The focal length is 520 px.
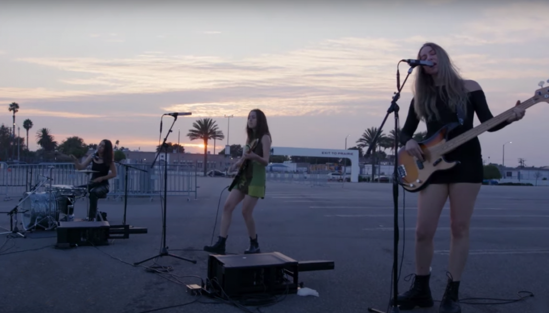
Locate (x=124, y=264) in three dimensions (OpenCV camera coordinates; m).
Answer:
(-1.79, 1.29, 6.21)

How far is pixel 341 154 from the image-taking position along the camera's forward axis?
4884 cm

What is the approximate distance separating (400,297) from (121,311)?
94.6 inches

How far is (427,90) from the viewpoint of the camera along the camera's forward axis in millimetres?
4488

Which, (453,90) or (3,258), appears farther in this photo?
(3,258)

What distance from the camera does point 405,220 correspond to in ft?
38.9

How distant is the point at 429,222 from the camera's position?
439cm

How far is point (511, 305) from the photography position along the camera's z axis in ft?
15.7

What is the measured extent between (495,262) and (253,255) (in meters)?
3.48

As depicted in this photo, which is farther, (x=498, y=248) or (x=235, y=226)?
(x=235, y=226)

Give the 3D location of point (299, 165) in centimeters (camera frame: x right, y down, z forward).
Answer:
(351, 127, 7225)

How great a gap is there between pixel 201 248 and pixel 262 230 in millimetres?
2256

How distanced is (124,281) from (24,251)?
2.34 metres

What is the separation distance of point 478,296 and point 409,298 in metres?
0.99

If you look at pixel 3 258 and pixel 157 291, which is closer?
pixel 157 291

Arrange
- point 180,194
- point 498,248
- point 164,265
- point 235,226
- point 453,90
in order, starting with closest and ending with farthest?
point 453,90 → point 164,265 → point 498,248 → point 235,226 → point 180,194

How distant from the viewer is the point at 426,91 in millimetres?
4492

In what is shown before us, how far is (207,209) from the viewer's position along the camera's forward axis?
46.0 ft

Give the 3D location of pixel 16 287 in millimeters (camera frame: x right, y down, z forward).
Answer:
(-2534, 1286, 5129)

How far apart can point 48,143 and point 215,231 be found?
73.1 meters

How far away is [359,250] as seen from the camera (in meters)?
7.54

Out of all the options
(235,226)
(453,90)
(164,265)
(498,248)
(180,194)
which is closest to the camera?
(453,90)

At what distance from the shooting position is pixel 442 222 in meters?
11.5
